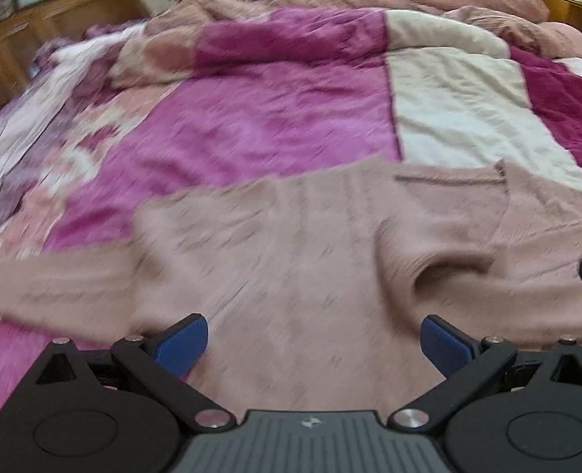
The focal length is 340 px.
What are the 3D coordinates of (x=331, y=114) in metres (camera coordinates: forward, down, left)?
(0.456, -0.173, -0.055)

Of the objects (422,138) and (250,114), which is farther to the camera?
(250,114)

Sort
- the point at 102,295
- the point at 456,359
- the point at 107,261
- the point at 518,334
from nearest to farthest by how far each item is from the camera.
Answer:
the point at 456,359 < the point at 518,334 < the point at 102,295 < the point at 107,261

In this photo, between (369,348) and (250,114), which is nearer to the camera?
(369,348)

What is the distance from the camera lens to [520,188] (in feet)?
1.00

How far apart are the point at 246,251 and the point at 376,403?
0.15 metres

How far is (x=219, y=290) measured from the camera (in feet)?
0.78

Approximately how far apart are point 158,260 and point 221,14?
2.644 feet

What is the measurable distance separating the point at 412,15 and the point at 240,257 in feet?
2.01

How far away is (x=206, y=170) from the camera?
36.2 centimetres

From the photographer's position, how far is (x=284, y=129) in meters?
0.43

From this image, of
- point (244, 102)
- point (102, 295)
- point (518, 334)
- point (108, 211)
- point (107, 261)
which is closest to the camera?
point (518, 334)

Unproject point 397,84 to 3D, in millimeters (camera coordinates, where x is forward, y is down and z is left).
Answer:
(521, -264, -181)

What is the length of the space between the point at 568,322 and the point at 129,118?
67.0cm

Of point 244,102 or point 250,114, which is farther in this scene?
point 244,102

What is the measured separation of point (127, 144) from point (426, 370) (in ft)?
1.58

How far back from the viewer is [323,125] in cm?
43.3

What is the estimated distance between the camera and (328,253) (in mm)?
266

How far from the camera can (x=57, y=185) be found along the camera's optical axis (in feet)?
1.26

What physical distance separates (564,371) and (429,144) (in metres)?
0.36

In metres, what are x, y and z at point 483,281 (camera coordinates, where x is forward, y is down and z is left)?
(0.217, 0.033, -0.140)

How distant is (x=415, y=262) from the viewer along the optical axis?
0.23 metres

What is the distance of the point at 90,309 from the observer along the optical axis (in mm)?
244
